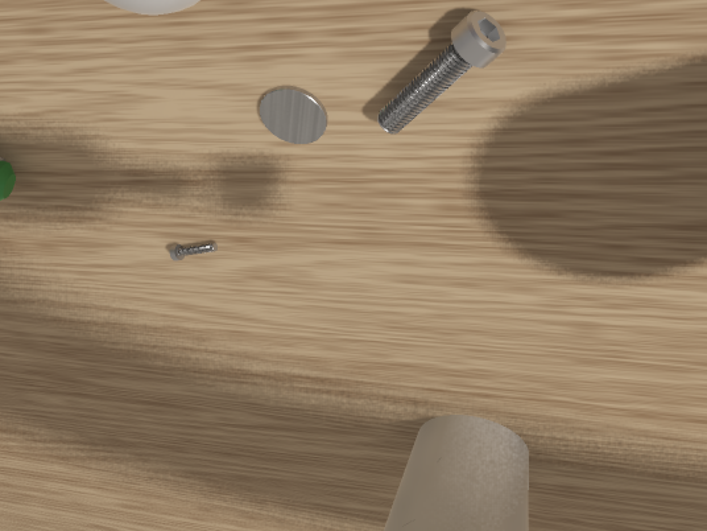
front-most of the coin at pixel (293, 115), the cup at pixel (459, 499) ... coin
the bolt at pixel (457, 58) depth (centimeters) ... 21.6
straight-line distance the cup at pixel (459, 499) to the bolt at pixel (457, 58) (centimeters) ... 17.5
